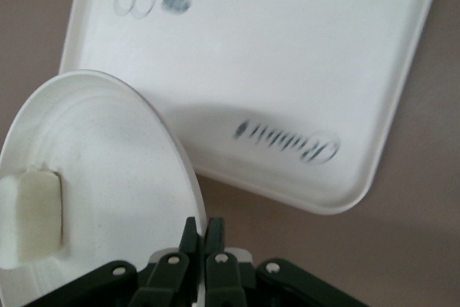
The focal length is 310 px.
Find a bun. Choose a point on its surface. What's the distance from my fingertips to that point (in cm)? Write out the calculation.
Where the fingertips would meet: pixel (205, 234), depth ≈ 16.4 cm
Bun: pixel (25, 216), depth ≈ 21.8 cm
Ahead = object depth − fingertip depth = 21.8 − 16.4 = 5.4 cm
Right of the fingertips ≈ -13.2 cm
Down from the fingertips ≈ 0.8 cm
Straight-line distance = √(ahead² + right² + down²) = √(5.4² + (-13.2)² + 0.8²) = 14.3 cm
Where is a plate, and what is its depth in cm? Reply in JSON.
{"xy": [104, 160], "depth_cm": 22.1}
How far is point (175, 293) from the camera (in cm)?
9.2
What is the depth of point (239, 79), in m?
0.269
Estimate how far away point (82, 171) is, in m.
0.230
